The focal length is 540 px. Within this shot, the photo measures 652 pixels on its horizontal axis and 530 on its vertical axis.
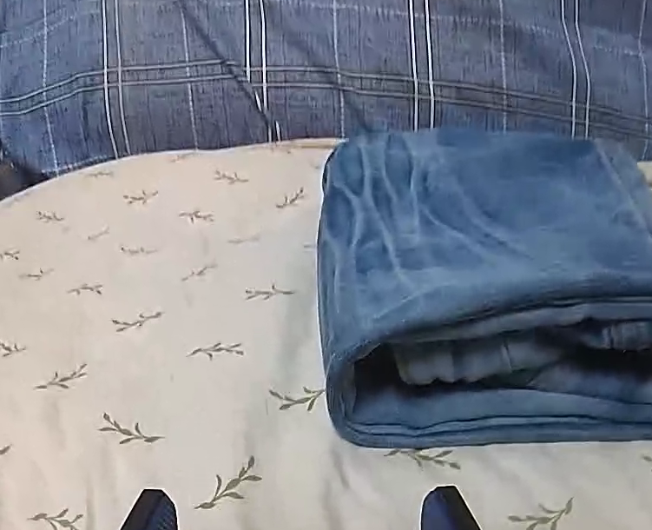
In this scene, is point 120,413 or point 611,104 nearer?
point 120,413

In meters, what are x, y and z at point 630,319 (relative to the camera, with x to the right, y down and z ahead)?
(0.116, 0.016, 0.181)

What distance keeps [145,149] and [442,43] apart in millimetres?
303

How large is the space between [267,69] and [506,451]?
40.9cm

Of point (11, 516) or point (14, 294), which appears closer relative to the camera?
point (11, 516)

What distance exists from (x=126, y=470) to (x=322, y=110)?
15.21 inches

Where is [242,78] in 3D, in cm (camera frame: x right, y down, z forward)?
(-7.6, -17.8, 48.6)

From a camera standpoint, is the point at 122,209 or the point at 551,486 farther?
the point at 122,209

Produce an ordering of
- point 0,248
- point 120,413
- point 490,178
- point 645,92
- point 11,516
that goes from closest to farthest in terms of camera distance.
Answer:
point 11,516 → point 120,413 → point 490,178 → point 0,248 → point 645,92

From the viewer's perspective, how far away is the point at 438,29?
0.478 m

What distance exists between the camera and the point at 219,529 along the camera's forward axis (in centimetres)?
16.7

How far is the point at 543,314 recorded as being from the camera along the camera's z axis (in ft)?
0.583

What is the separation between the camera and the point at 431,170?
28.7 centimetres

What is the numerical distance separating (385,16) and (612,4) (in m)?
0.240

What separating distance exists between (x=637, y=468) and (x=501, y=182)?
0.161 m

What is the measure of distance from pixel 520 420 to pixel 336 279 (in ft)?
0.308

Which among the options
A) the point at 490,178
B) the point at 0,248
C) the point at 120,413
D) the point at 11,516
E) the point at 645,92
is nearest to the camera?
the point at 11,516

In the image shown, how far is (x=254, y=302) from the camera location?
279mm

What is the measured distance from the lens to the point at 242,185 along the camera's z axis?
403mm

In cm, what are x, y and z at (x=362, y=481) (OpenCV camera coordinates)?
(1.4, 7.9, 18.6)

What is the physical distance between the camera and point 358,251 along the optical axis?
226mm

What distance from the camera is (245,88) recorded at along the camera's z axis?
1.608ft

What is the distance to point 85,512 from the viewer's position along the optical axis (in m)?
0.170
